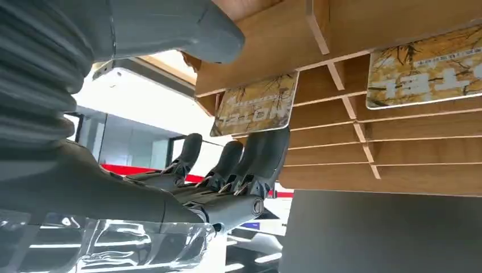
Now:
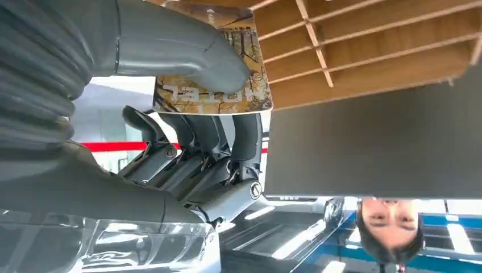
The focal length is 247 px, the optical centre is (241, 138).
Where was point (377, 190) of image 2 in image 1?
out of view
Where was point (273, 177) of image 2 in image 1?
[292, 256]
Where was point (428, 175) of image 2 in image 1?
out of view
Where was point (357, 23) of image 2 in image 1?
[411, 130]
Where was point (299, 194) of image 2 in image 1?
out of view
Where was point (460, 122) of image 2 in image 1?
out of view
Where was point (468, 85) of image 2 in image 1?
out of view
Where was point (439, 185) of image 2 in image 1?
out of view
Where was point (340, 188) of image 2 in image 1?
out of view
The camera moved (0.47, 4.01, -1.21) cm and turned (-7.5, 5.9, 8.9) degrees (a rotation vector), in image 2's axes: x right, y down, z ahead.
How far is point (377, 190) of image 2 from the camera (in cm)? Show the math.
In image 1: out of view, so can't triangulate
Estimated depth ~ 24.4 cm
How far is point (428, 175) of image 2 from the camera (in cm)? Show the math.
In image 1: out of view, so can't triangulate
Estimated depth ~ 22.3 cm
